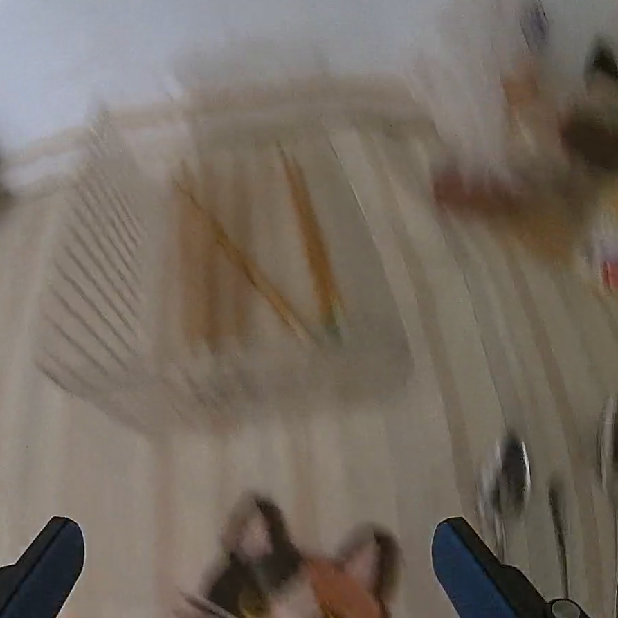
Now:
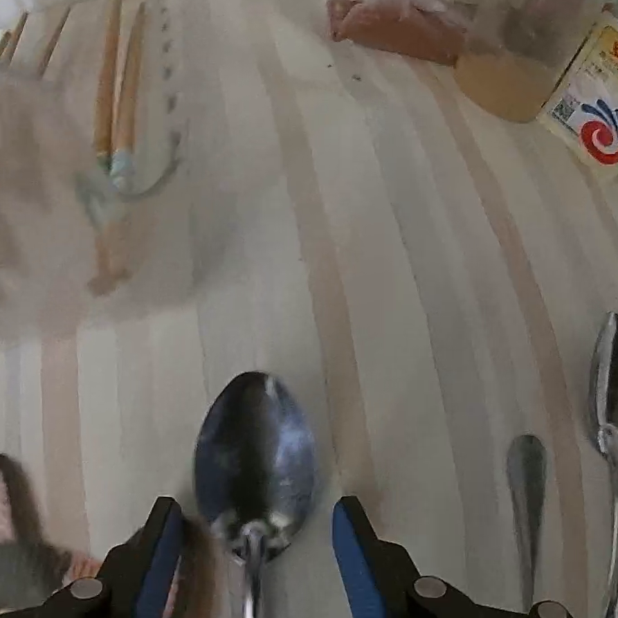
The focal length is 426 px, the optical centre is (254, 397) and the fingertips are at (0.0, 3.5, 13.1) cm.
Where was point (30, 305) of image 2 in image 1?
[276, 399]
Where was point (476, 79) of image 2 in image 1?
[531, 239]
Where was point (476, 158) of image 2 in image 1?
[529, 301]
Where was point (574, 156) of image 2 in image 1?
[594, 290]
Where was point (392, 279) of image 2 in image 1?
[484, 391]
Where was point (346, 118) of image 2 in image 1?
[455, 282]
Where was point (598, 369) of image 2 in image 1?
[602, 437]
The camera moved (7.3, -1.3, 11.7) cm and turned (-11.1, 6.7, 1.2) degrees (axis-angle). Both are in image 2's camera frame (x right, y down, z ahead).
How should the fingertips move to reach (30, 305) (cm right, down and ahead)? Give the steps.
Match in image 1: (276, 399)
Lens distortion: too large to triangulate
Depth by eye ≈ 15.5 cm
Right of the camera ≈ -9.3 cm
Down from the camera ≈ -3.8 cm
Offset = (right, down, depth) − fingertips = (-9.3, -3.8, 15.5) − (0.0, 3.5, 13.1) = (-9.3, -7.3, 2.4) cm
Between the fingers? no
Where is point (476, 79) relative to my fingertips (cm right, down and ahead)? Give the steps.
Match in image 1: (531, 239)
Lens distortion: too large to triangulate
Depth by eye ≈ 15.6 cm
Right of the camera ≈ 11.8 cm
Down from the camera ≈ -16.9 cm
Offset = (right, down, depth) − fingertips = (11.8, -16.9, 15.6) − (0.0, 3.5, 13.1) = (11.8, -20.4, 2.5) cm
Between the fingers? no
